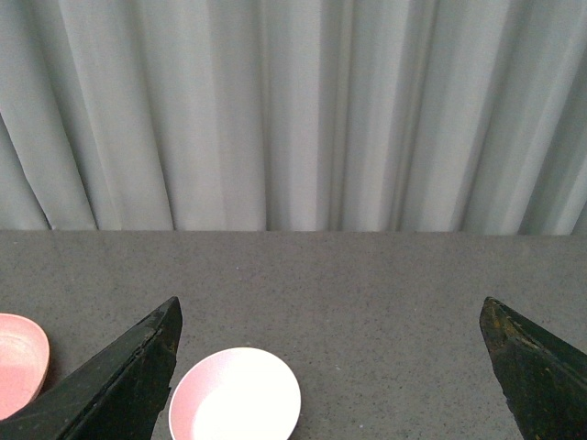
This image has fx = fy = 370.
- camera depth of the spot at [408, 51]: 55.8 cm
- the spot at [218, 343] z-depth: 46.6 cm
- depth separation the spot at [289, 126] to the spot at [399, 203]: 11.7 cm
